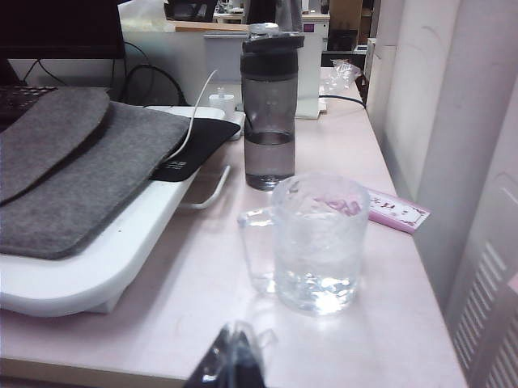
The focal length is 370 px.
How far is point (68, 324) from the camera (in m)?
0.309
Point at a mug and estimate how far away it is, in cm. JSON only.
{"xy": [306, 262], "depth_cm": 28.6}
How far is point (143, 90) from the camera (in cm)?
74.1
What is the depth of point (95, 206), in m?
0.337
